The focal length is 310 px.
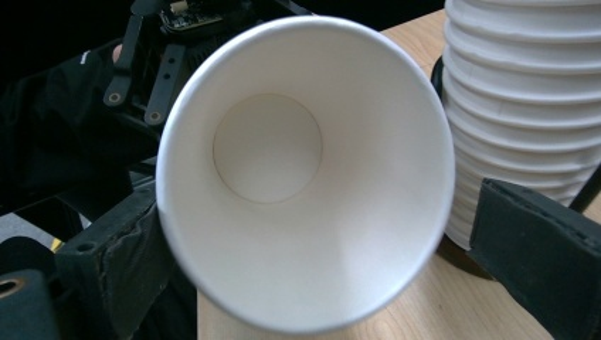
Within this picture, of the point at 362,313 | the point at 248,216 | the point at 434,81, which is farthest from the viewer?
the point at 434,81

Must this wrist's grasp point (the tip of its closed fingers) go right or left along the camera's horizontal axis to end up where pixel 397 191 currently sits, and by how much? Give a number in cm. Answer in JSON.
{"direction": "right", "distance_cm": 2.7}

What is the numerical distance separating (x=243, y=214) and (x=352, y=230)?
0.166 feet

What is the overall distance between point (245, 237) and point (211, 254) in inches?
1.10

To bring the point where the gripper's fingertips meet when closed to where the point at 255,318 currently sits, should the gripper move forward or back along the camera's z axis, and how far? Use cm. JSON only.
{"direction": "back", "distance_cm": 2.6}

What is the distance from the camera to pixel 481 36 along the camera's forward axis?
0.123 metres

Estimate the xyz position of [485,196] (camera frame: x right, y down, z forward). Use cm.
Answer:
(5.0, 0.7, 8.2)

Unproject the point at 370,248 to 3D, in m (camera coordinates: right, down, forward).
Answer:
(0.026, 0.029, 0.112)

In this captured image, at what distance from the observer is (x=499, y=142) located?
0.141 meters

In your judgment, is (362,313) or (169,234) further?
(362,313)

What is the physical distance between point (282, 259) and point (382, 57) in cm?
7.8

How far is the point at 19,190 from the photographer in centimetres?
36.5

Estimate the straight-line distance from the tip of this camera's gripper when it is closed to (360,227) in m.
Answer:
0.024

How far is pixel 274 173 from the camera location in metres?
0.161

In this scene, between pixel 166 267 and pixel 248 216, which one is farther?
pixel 248 216

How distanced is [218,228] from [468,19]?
13.0cm

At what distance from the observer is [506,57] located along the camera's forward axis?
0.118m

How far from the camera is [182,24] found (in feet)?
0.520

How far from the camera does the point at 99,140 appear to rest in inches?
13.33

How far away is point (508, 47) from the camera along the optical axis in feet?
0.381

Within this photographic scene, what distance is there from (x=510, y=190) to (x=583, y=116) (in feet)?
0.263

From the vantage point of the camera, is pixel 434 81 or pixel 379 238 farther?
pixel 434 81

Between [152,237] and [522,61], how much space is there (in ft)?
0.449

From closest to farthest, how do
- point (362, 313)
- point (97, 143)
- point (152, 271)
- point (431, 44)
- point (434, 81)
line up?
1. point (152, 271)
2. point (362, 313)
3. point (434, 81)
4. point (97, 143)
5. point (431, 44)

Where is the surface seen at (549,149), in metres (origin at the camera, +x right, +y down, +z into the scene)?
(0.109, -0.009, 0.134)

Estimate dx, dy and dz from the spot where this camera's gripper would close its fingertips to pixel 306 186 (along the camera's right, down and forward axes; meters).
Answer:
(-0.005, 0.002, 0.051)

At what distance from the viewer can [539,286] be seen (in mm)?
72
